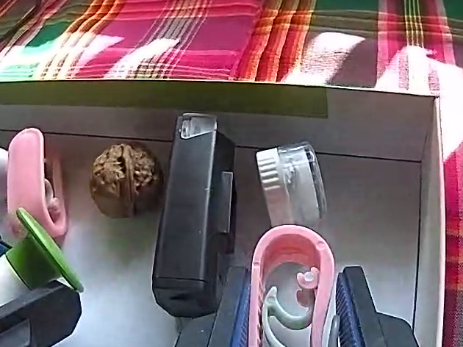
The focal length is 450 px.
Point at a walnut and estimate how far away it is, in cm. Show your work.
Position in the image: (128, 174)
Endpoints: (126, 142), (126, 217)
Span in pixels = 217 − 142 = 75 px
Actual span ≈ 2.7 cm
Distance = focal length × actual span / span in pixels = 450 × 2.7 / 75 = 16.2 cm
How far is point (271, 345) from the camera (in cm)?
11.4
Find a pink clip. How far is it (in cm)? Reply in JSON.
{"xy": [29, 190], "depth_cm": 15.2}
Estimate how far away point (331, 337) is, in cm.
11.5
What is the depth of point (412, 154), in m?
0.165
